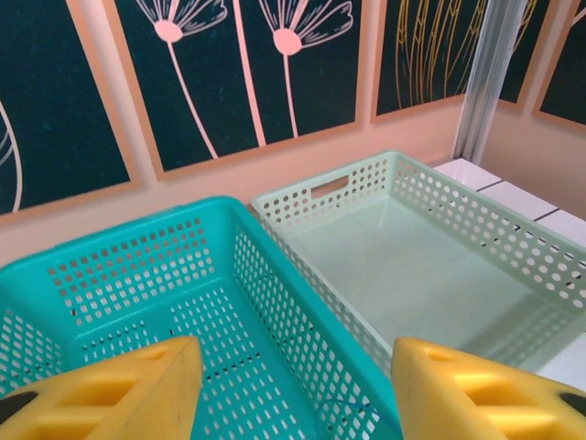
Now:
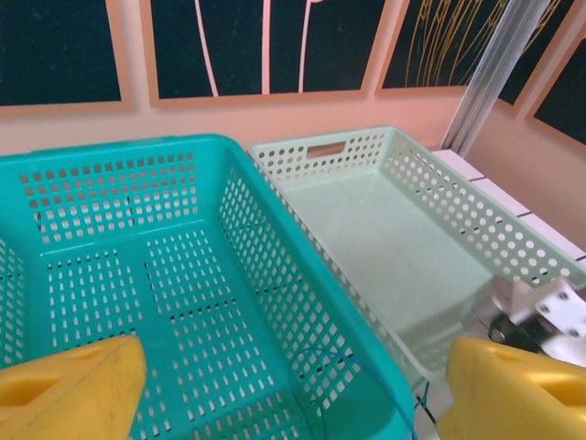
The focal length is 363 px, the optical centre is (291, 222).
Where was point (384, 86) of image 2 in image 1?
[378, 113]
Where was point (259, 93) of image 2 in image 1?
[256, 146]
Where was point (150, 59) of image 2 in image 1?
[149, 139]
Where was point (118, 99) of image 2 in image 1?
[127, 180]
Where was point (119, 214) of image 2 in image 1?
[141, 287]
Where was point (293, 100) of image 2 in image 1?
[290, 146]
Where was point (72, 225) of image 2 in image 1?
[100, 305]
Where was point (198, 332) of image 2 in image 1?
[226, 393]
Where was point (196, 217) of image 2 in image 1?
[214, 276]
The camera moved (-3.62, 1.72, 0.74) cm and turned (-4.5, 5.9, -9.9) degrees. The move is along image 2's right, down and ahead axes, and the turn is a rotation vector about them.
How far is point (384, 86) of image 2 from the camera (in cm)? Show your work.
Match in image 1: (378, 113)
Lens distortion: small
With the camera's turn undone = (378, 113) rotated by (4.5, -5.9, 9.9) degrees = (361, 98)
Disparity in x = 361 - 384 = -23 px
Pixels from centre = 361 - 291 = 70 px
Depth = (focal length * move right - pixels from centre * move ahead) / disparity = (363 * (-3.62) - 70 * 0.74) / (-23) = (-1314.06 - 51.8) / (-23) = -1365.86 / (-23) = 59.4 cm
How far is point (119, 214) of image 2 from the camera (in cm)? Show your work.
Match in image 1: (141, 287)
Lens distortion: small
With the camera's turn undone = (141, 287) rotated by (4.5, -5.9, 9.9) degrees = (90, 230)
Disparity in x = 90 - 119 = -29 px
Pixels from centre = 90 - 291 = -201 px
Depth = (focal length * move right - pixels from centre * move ahead) / disparity = (363 * (-3.62) - (-201) * 0.74) / (-29) = (-1314.06 - (-148.74)) / (-29) = -1165.32 / (-29) = 40.2 cm
